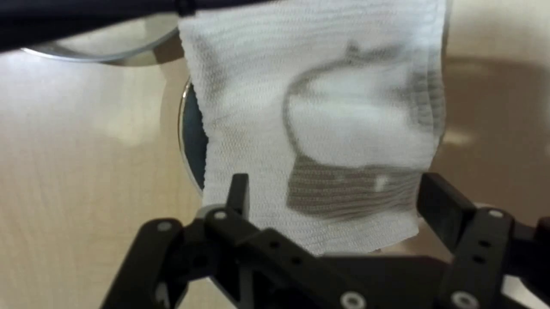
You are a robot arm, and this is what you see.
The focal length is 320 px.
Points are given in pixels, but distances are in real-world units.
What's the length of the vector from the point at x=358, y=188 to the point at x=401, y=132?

around 5.0 centimeters

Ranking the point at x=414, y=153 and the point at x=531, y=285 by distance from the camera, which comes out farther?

the point at x=414, y=153

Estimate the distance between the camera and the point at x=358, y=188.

around 22.3 centimeters

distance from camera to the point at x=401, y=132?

around 22.2 centimeters

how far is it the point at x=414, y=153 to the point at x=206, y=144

around 15.4 centimeters

